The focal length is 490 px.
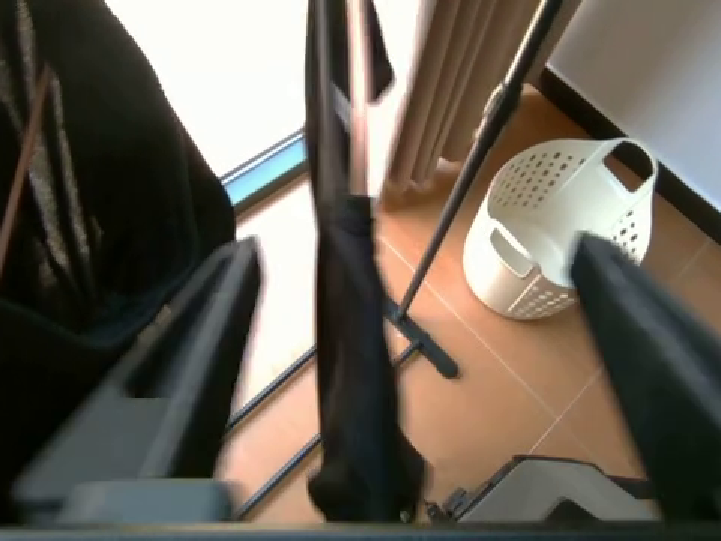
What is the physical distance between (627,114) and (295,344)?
1195 mm

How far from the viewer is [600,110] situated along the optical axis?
4.913 feet

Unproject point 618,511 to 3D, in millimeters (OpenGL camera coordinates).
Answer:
(486, -456, -889)

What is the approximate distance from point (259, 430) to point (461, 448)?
1.585 feet

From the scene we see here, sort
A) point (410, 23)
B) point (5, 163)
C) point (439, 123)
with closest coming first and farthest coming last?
point (5, 163), point (410, 23), point (439, 123)

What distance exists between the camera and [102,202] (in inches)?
13.13

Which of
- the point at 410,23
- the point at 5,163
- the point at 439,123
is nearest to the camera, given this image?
the point at 5,163

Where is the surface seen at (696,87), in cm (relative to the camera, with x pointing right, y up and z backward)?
(88.9, 48.4, -123.7)

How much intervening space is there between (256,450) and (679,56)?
4.763ft

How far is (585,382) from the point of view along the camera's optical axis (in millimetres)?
1237

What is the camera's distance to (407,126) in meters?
1.093

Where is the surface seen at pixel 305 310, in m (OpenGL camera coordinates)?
(-0.139, -0.101, -1.258)

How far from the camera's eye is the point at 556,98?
159.1cm

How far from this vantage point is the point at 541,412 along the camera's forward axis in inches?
47.39

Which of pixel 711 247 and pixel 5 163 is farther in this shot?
pixel 711 247

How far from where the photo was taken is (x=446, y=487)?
1122 millimetres

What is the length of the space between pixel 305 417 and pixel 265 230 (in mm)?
507

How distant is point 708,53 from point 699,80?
2.91 inches

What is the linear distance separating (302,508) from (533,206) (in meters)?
0.960

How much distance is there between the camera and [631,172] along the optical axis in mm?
1268

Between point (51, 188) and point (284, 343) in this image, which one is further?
point (284, 343)

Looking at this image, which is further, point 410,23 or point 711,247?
point 711,247

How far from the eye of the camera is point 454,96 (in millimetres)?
1094
